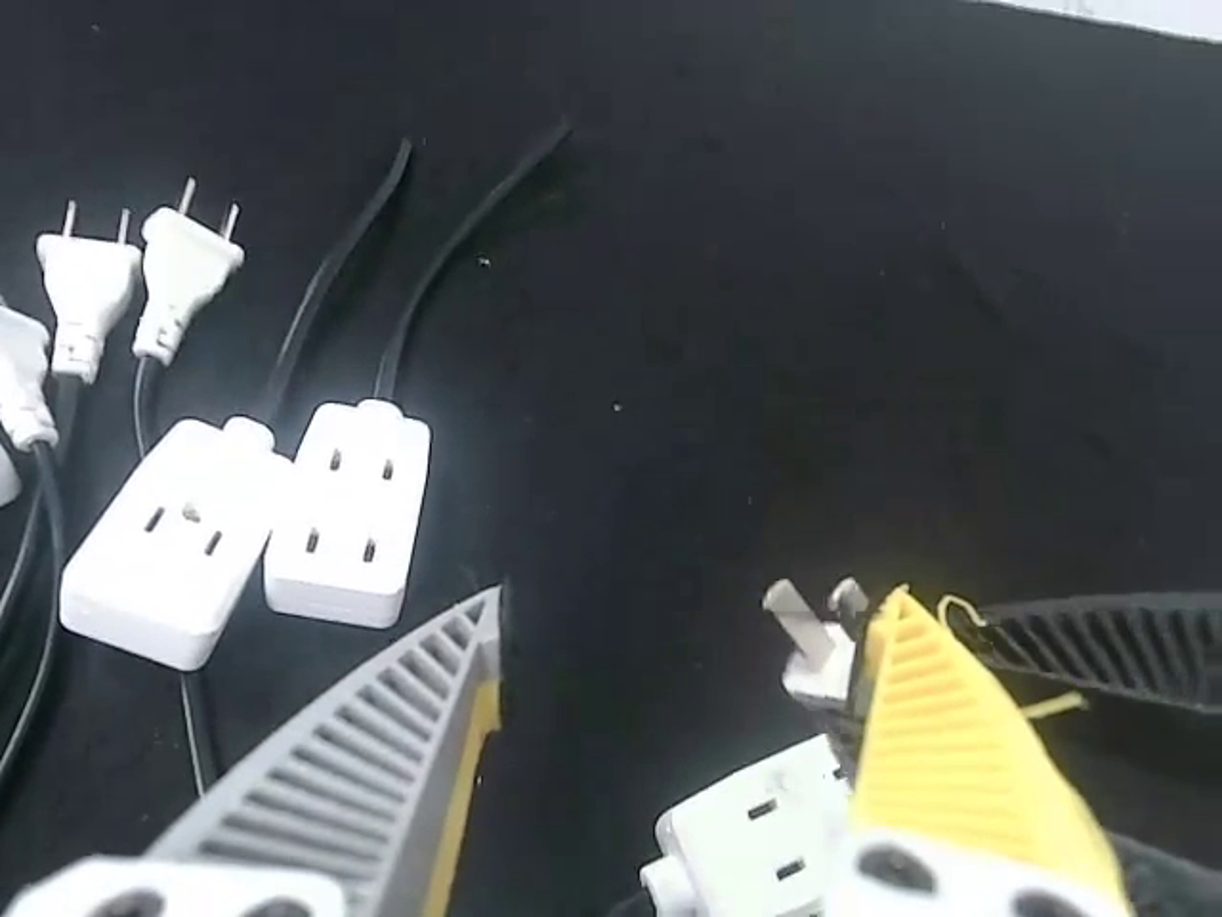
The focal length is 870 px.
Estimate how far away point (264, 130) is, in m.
0.28
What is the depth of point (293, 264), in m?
0.26
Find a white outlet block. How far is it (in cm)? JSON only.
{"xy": [749, 845], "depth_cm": 18.1}
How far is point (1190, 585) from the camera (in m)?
0.26
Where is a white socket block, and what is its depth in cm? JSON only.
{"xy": [340, 545], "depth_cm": 18.7}
